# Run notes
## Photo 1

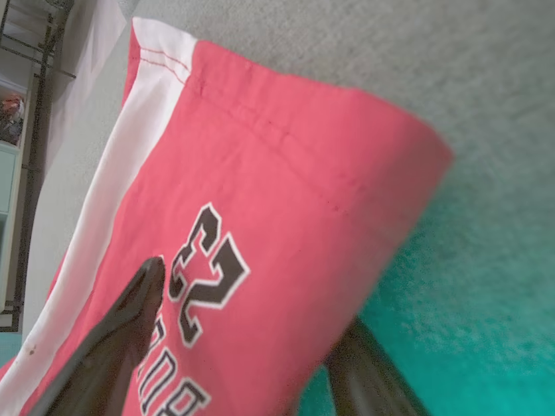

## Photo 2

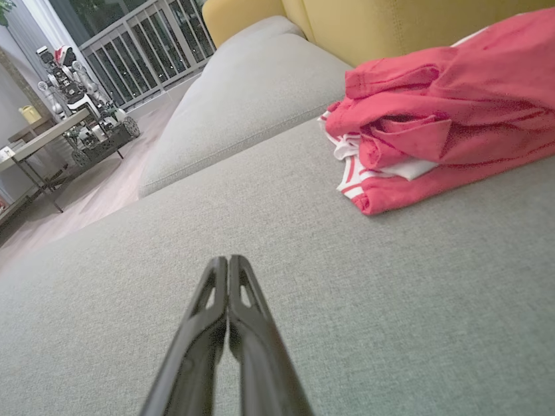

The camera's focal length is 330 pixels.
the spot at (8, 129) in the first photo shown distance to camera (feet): 6.6
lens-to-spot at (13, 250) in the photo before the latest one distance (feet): 5.5
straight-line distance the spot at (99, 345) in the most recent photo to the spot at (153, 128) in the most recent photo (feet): 10.1
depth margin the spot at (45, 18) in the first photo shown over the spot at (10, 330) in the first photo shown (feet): 3.0
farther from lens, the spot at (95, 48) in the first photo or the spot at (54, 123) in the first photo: spot at (54, 123) in the first photo
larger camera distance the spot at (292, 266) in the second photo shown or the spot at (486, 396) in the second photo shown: spot at (292, 266) in the second photo shown
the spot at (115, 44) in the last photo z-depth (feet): 12.2
